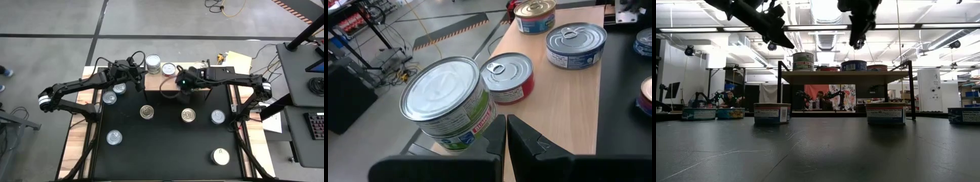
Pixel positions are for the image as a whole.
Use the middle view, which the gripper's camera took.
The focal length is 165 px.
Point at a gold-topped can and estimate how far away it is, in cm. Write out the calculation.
Position in the image: (534, 15)
Edges: (516, 17), (554, 17)
Size in pixels = 554 - 516 = 38 px
Actual size: about 7.6 cm
Distance = focal length * actual size / size in pixels = 165 * 7.6 / 38 = 33.0 cm
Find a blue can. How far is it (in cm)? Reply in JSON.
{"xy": [576, 45], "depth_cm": 23.8}
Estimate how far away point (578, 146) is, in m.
0.176
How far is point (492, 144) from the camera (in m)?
0.064
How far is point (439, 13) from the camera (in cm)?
369.9
